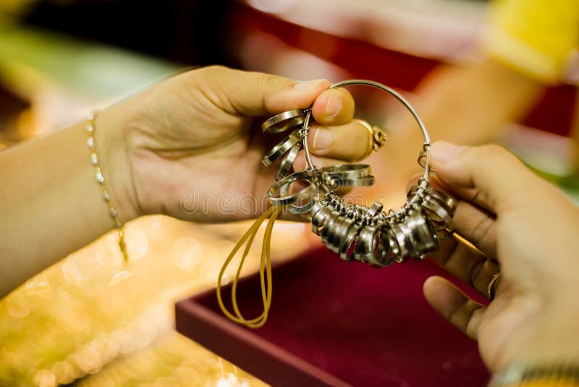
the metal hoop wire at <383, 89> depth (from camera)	33.9 cm
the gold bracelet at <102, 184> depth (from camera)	39.5 cm
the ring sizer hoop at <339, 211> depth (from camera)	32.5 cm
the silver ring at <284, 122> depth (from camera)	34.9 cm
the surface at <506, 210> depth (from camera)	31.0 cm
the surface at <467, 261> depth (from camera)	37.2 cm
